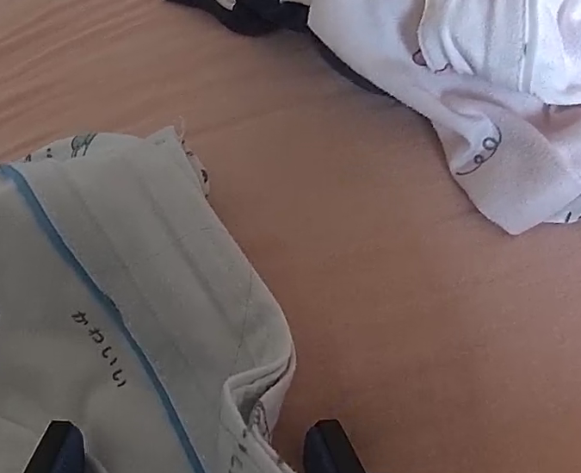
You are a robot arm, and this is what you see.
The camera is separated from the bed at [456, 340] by 12.5 cm.
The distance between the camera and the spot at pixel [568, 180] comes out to 12.6 cm.
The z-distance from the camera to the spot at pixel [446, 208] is 14.6 cm.
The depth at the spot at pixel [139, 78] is 22.0 cm.
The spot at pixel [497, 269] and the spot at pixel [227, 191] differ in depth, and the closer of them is the spot at pixel [497, 269].
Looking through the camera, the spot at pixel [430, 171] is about 15.4 cm away.
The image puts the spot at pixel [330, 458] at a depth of 9.7 cm.
